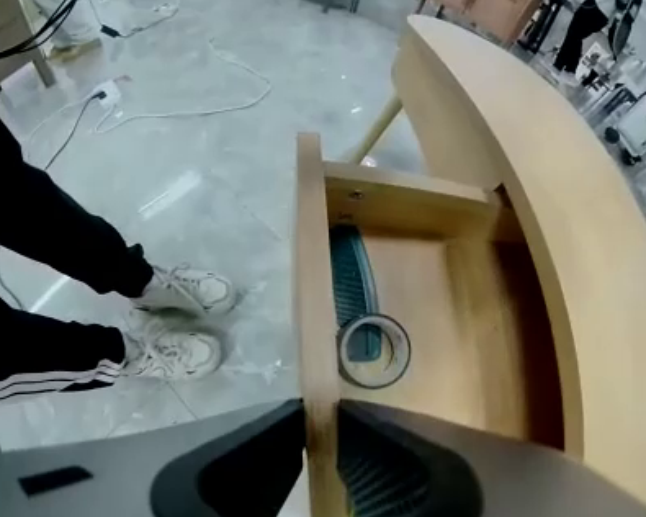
distance from camera to point (381, 192), in millimetres? Number only.
=> 156
does the tape roll at pixel (373, 350) exceed 300 millimetres in distance from the camera
Reply YES or NO.
=> NO
Does point (311, 157) appear closer to the camera than point (201, 169) in this picture? Reply YES or NO.
=> YES
Which is at less depth: point (481, 329) or the drawer at pixel (309, 262)?
=> drawer at pixel (309, 262)
which is nearer, point (148, 231) or point (385, 54)
=> point (148, 231)
Tell me how far into the scene point (383, 66) sits, measured from the camera. Report lengths in millimetres. Number only.
=> 1202
